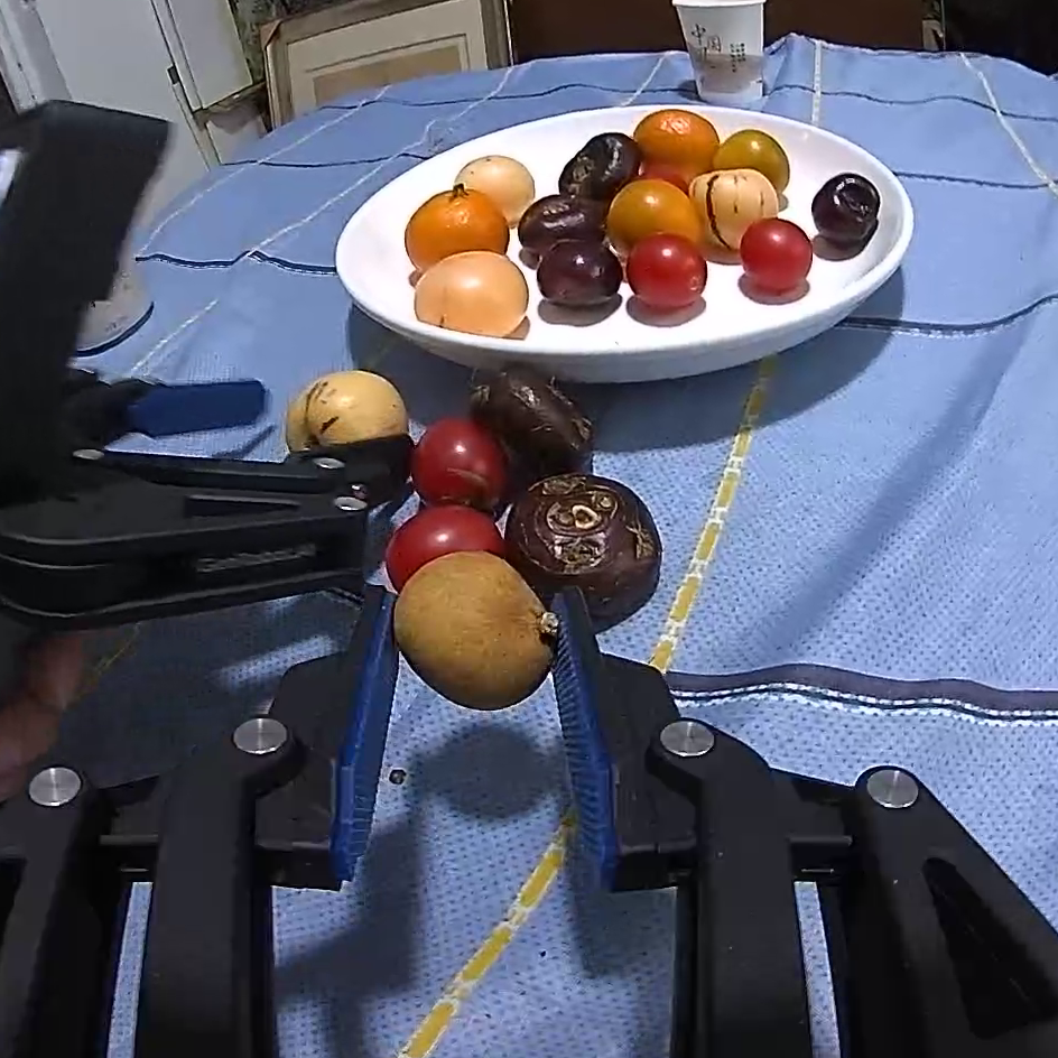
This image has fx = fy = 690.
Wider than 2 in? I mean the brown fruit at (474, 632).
No.
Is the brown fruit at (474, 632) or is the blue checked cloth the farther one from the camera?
The blue checked cloth.
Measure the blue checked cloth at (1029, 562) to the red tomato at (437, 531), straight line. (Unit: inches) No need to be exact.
Roughly 7 in.
